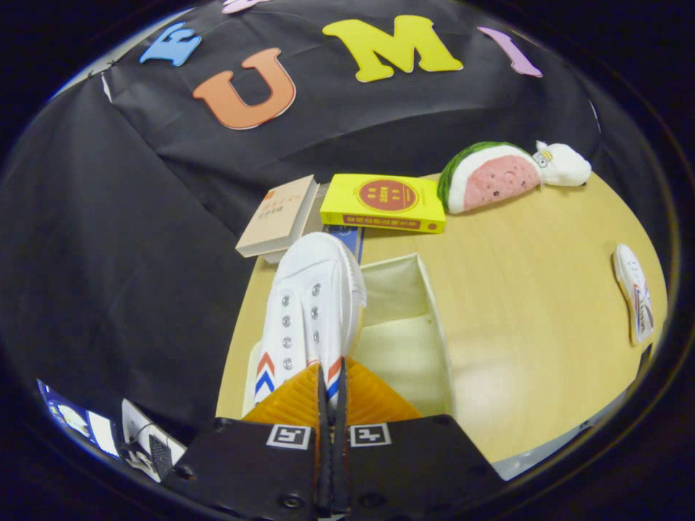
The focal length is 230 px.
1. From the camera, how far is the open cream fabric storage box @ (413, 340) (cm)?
34.5
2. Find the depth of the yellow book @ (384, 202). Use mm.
484
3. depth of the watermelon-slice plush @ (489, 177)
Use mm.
401
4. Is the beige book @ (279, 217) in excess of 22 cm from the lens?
Yes
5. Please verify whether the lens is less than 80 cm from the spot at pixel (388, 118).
Yes
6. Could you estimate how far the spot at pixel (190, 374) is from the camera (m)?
0.596
